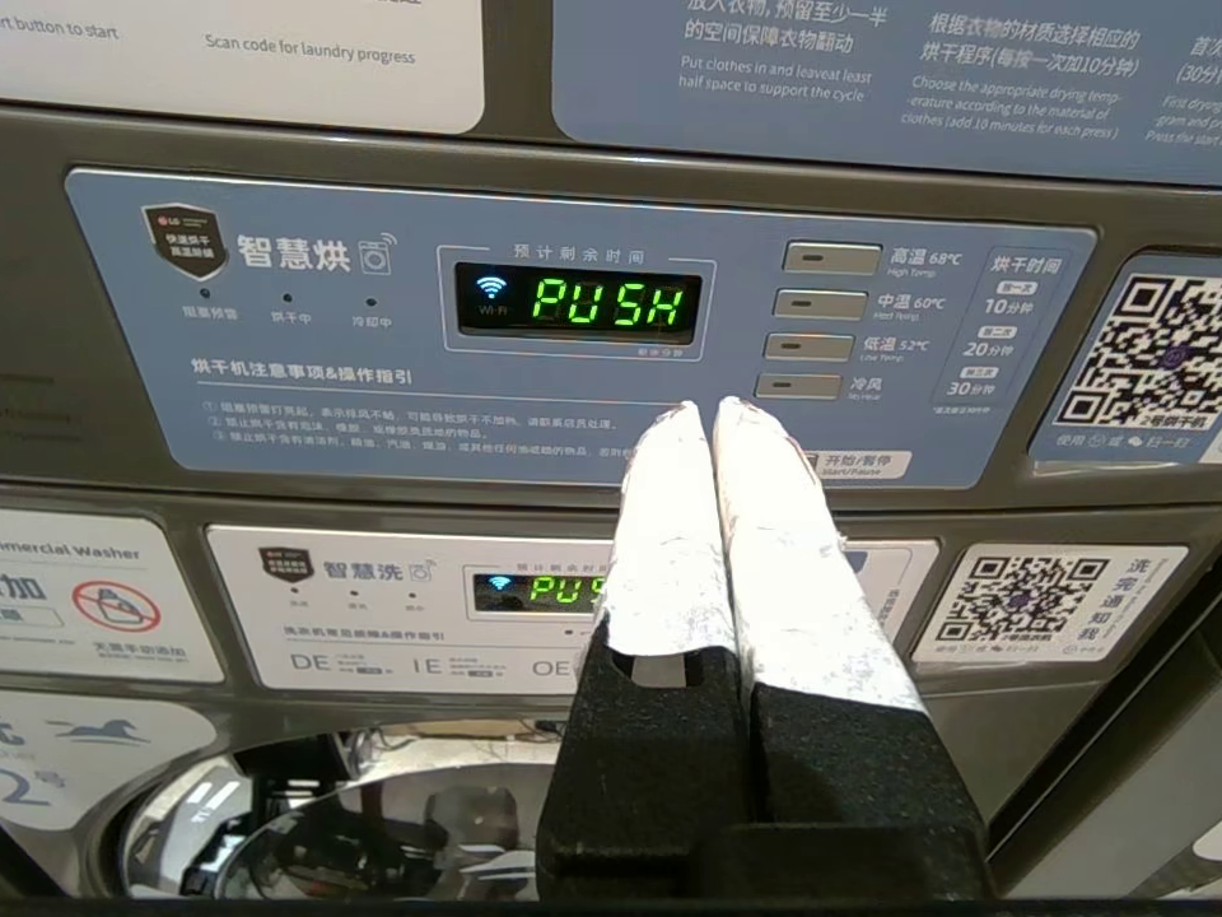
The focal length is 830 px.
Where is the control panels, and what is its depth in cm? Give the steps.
Position in the image: (573, 331)
Endpoints: (118, 317), (1029, 372)
Size in pixels = √((1029 - 118)² + (372 - 317)²) = 913 px
Actual size ≈ 28.2 cm
Depth = focal length · actual size / size in pixels = 830 · 28.2 / 913 = 25.6 cm
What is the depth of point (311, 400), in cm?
25.7
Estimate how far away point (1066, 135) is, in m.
0.217
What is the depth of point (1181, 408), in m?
0.295
